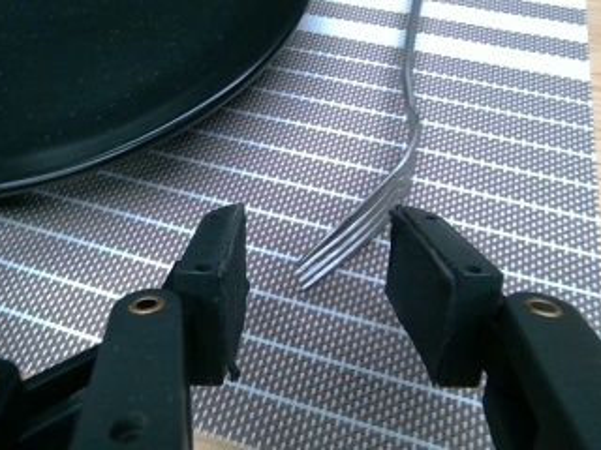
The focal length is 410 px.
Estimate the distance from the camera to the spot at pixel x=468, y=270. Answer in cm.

About 7.1 cm

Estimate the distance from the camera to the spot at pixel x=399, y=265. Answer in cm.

About 9.1 cm

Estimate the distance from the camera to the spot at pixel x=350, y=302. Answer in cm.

About 11.5 cm

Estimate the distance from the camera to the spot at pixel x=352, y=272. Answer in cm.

About 12.0 cm

